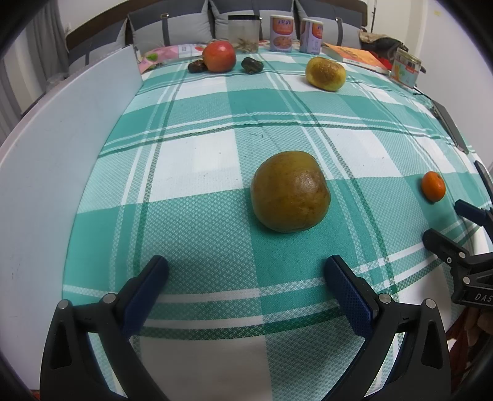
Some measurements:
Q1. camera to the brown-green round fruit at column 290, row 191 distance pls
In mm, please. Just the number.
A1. 92

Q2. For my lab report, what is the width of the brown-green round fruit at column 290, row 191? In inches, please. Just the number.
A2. 1.7

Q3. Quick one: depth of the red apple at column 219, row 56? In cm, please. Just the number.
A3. 25.2

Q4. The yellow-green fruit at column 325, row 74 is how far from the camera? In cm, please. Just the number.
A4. 21.7

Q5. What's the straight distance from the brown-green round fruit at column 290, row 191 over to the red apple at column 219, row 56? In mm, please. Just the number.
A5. 300

